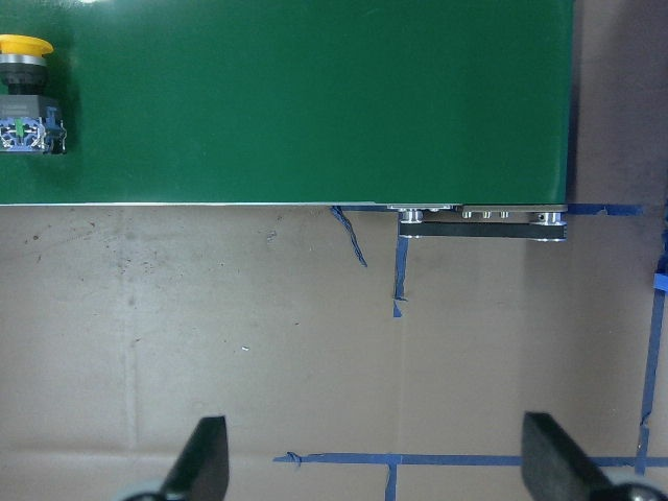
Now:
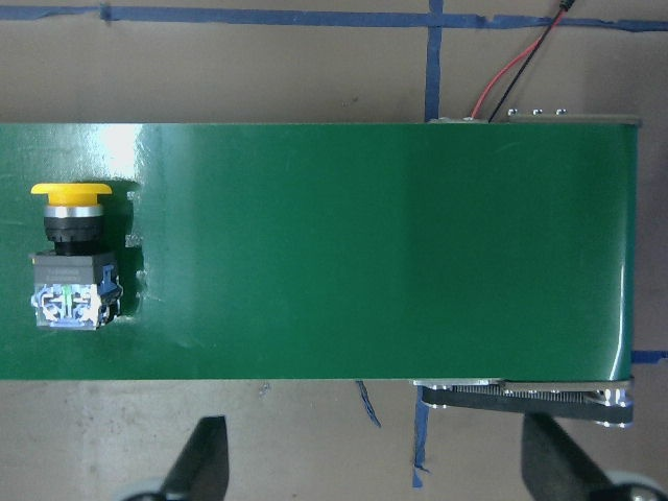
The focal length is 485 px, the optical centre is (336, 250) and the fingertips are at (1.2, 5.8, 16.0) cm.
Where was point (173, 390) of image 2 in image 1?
[196, 237]
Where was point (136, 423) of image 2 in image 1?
[166, 264]
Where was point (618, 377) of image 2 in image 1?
[554, 201]
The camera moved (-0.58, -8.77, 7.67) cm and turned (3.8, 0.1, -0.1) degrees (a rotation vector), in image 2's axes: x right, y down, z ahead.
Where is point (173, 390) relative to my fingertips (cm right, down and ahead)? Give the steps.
In image 1: (196, 237)
Lens distortion: small
With the camera's turn undone = (196, 237) rotated by (-3.8, -0.1, 0.1) degrees = (195, 269)
Disparity in y = 269 − 390 = -121 px
Pixels from centre = 269 − 250 = 19 px
Depth = (focal length × move down − pixels from centre × move ahead) ÷ disparity = (485 × (-8.77) − 19 × 7.67) ÷ (-121) = (-4253.45 − 145.73) ÷ (-121) = -4399.18 ÷ (-121) = 36.4 cm
Right of the camera = (x − centre x) × depth ÷ focal length = (173 − 336) × 36.4 ÷ 485 = -12.2 cm
Down from the camera = (y − centre y) × depth ÷ focal length = (390 − 250) × 36.4 ÷ 485 = 10.5 cm
Offset = (right, down, depth) − fingertips = (-12.2, 10.5, 36.4) − (1.2, 5.8, 16.0) = (-13.4, 4.7, 20.4) cm
Between the fingers? no
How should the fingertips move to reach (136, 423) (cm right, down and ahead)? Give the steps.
In image 1: (166, 264)
Lens distortion: small
With the camera's turn undone = (166, 264) rotated by (-3.8, -0.1, 0.1) degrees = (164, 296)
Disparity in y = 296 − 423 = -127 px
Pixels from centre = 296 − 250 = 46 px
Depth = (focal length × move down − pixels from centre × move ahead) ÷ disparity = (485 × (-8.77) − 46 × 7.67) ÷ (-127) = (-4253.45 − 352.82) ÷ (-127) = -4606.27 ÷ (-127) = 36.3 cm
Right of the camera = (x − centre x) × depth ÷ focal length = (136 − 336) × 36.3 ÷ 485 = -15.0 cm
Down from the camera = (y − centre y) × depth ÷ focal length = (423 − 250) × 36.3 ÷ 485 = 12.9 cm
Offset = (right, down, depth) − fingertips = (-15.0, 12.9, 36.3) − (1.2, 5.8, 16.0) = (-16.2, 7.1, 20.3) cm
Between the fingers? no
